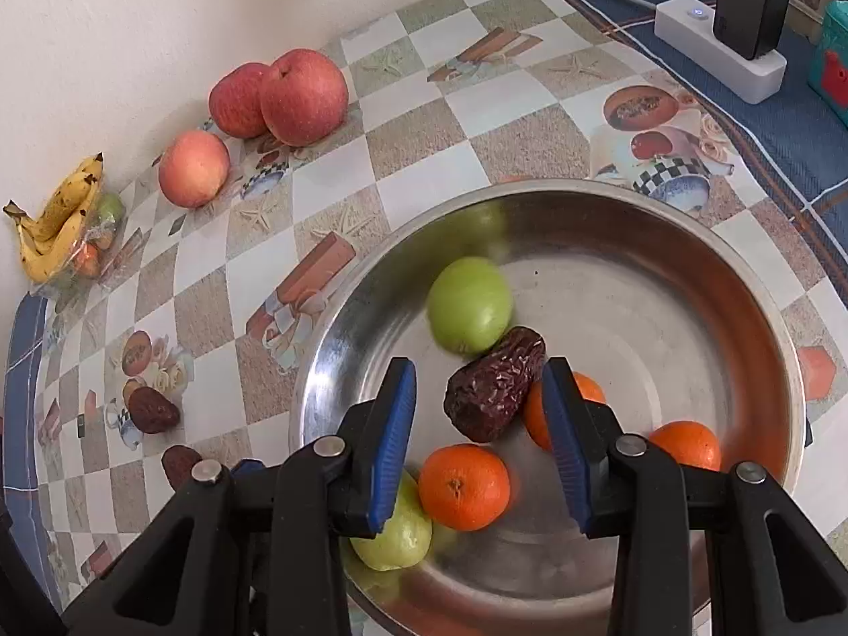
(1) Grasp planning: width of the wrinkled dark-brown date in cm? Just the number.
Solution: 2.7
(2) dist the wrinkled dark-brown date at (486, 391) to the steel bowl at (628, 288) in cm? Just the number.
Solution: 9.0
(3) Range to the wrinkled dark-brown date in cm? Just the number.
Solution: 15.6
